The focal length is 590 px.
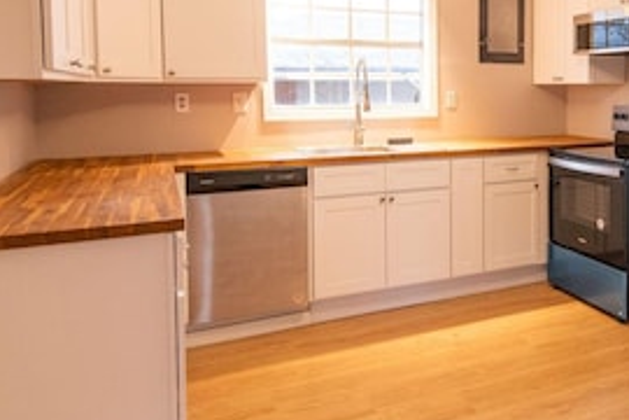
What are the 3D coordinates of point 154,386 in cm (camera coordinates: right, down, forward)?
(-42, 50, 205)

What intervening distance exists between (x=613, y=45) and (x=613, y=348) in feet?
5.91

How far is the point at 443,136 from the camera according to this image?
425cm

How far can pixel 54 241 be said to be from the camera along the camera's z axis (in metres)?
1.92

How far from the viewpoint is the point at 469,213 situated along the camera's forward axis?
12.1ft

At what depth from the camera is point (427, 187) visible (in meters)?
3.60

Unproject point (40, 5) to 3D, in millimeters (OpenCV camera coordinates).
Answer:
(-775, -627, 1977)

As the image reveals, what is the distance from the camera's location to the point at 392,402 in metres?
2.70

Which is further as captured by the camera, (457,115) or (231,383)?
(457,115)

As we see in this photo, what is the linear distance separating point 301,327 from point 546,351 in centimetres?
140

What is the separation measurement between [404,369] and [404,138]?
5.57ft

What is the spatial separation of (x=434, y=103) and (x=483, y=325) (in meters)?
1.65

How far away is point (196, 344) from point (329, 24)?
210 cm

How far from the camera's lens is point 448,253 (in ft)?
12.2

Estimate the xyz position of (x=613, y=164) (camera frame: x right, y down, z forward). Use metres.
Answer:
(1.71, -0.24, 3.08)

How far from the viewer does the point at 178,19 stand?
3457 mm

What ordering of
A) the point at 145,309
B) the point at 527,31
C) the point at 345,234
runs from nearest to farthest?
1. the point at 145,309
2. the point at 345,234
3. the point at 527,31

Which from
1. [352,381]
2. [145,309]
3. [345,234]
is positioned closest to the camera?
[145,309]

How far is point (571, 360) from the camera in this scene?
2829 mm

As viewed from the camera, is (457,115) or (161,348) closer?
(161,348)

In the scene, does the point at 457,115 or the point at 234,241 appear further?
the point at 457,115

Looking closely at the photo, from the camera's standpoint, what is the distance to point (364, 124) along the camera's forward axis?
13.4 ft

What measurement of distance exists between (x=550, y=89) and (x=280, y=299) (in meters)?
2.62
